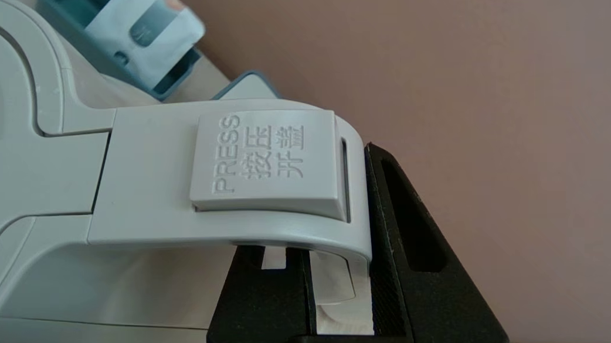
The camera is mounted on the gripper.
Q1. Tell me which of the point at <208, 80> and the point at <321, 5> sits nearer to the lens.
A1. The point at <321, 5> is nearer.

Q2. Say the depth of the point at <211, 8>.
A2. Looks like 37.2 centimeters.

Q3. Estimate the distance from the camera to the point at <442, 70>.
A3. Its depth is about 34.5 centimeters.

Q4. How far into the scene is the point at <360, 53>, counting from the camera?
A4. Maybe 35.9 centimeters.

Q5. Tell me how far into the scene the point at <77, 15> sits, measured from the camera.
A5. Around 31.2 centimeters.

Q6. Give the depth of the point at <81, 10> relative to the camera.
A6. 31.6 centimeters from the camera.

